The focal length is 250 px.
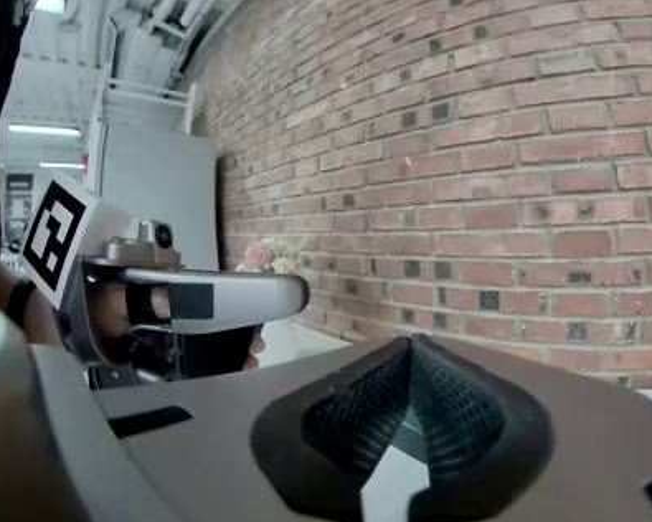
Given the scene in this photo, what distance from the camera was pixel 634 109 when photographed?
0.16 m

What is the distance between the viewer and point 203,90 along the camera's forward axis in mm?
1560

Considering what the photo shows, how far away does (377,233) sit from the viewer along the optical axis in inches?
24.50

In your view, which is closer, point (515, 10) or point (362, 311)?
point (515, 10)

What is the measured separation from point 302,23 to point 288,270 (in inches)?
36.47

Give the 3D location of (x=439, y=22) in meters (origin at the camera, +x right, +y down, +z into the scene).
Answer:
(0.229, -0.568, 0.384)

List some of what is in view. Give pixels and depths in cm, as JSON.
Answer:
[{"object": "brick wall", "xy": [571, 116], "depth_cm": 24.7}]

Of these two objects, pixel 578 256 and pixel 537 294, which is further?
pixel 537 294

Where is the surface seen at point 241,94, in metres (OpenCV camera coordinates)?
(-0.466, -0.781, 1.106)

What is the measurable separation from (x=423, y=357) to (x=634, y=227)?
48.4cm

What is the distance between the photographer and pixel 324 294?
32.05 inches

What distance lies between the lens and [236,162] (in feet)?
3.82

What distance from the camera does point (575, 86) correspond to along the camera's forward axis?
22.5 cm

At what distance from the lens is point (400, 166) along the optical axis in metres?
0.54

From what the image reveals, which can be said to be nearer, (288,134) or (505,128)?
(505,128)

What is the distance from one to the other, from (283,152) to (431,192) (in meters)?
0.60

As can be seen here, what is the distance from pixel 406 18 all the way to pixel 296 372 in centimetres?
77.2

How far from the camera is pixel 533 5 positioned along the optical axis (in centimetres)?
22.1
